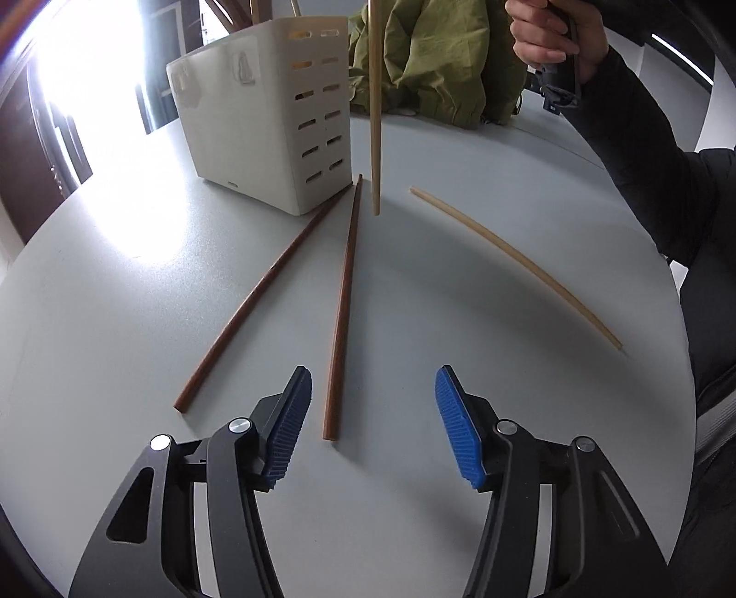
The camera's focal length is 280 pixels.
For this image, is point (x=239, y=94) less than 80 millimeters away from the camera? no
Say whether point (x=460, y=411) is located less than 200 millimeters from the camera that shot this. yes
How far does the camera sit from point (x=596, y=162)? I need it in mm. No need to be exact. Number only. 411
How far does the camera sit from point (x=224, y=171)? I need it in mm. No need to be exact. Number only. 245
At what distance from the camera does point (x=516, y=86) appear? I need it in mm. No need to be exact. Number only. 381
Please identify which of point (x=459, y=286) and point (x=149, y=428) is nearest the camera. point (x=149, y=428)
